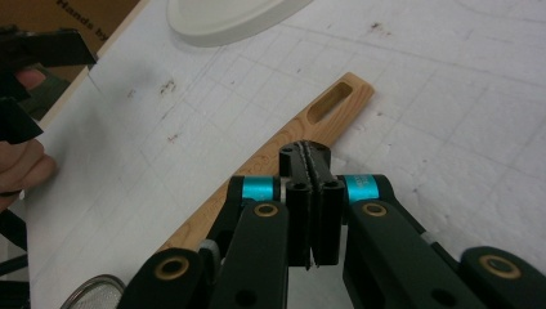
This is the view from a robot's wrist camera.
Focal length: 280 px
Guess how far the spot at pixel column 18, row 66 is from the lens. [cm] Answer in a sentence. Looking through the camera, the spot at pixel column 18, row 66 is about 19.0 centimeters away.
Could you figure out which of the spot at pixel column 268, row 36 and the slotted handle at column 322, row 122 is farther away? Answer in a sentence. Out of the spot at pixel column 268, row 36 and the slotted handle at column 322, row 122, the one further from the camera is the spot at pixel column 268, row 36.
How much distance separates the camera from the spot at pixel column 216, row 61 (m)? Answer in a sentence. In this image, the depth of the spot at pixel column 216, row 61 is roughly 0.201 meters.
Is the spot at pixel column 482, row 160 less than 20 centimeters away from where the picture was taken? yes
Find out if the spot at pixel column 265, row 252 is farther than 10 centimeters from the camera no
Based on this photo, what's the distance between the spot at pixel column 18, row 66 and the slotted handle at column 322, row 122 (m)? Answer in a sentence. The Euclidean distance from the spot at pixel column 18, row 66 to the slotted handle at column 322, row 122 measures 0.213 meters.
